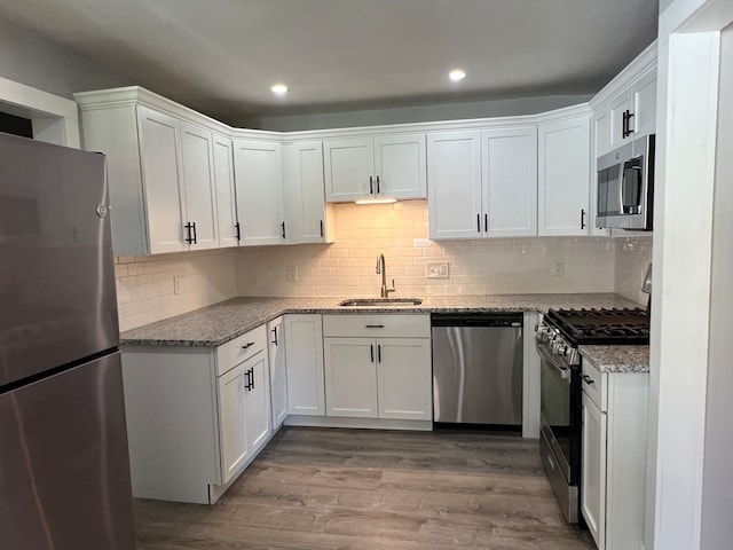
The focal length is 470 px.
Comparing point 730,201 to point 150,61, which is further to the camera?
point 150,61

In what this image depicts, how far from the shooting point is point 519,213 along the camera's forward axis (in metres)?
3.49

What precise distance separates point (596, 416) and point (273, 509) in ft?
5.74

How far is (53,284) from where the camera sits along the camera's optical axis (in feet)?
4.55

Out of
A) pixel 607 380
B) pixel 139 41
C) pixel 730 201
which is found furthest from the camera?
pixel 139 41

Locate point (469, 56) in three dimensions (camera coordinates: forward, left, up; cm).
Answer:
(276, -60, 128)

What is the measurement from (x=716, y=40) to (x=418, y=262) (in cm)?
255

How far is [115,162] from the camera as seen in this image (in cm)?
257

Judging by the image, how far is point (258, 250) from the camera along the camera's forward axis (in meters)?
4.23

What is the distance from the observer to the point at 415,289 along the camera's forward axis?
13.1 ft

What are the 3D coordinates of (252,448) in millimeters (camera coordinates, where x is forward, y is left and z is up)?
(2994, 726, -1105)

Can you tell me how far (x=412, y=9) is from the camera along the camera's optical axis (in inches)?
85.2

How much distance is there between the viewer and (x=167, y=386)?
103 inches

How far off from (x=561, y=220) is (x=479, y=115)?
1.08 metres

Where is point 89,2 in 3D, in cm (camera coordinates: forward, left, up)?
(204, 120, 118)

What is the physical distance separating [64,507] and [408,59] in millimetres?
2665

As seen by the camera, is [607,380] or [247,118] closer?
[607,380]

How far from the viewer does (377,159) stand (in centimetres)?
363

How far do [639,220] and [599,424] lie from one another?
903 millimetres

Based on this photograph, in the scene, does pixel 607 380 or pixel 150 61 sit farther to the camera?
pixel 150 61

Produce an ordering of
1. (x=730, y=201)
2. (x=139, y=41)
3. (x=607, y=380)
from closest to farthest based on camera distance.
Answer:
(x=730, y=201) < (x=607, y=380) < (x=139, y=41)

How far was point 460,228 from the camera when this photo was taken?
3.59m

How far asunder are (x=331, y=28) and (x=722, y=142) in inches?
69.1
